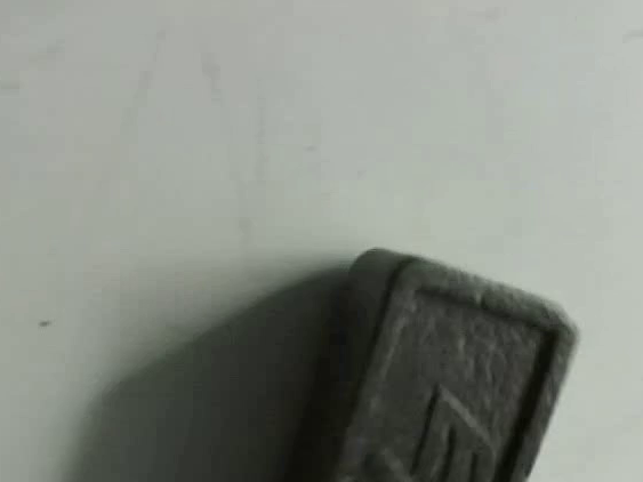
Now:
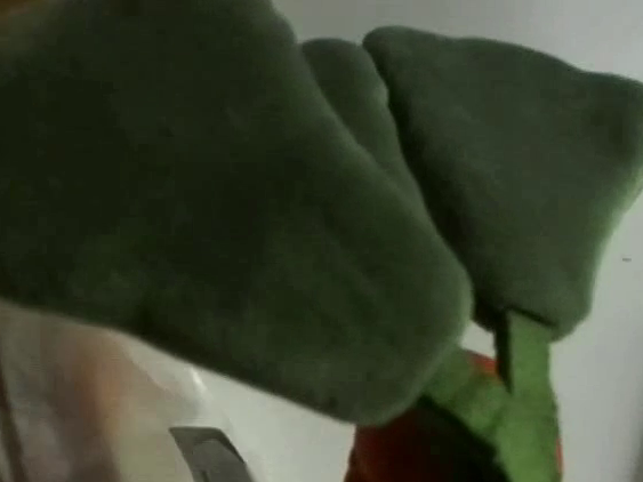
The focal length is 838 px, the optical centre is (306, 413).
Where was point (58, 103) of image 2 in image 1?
out of view
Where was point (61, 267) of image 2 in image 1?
moved
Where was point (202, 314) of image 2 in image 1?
moved
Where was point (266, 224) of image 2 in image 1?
out of view
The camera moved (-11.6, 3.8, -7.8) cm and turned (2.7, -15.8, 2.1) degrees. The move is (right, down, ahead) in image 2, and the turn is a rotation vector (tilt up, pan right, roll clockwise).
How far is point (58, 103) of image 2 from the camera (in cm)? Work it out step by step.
In image 1: out of view, so can't triangulate
Depth ≈ 10.8 cm
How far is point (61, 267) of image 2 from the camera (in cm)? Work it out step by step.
In image 1: it moved, so can't triangulate
Depth ≈ 10.3 cm
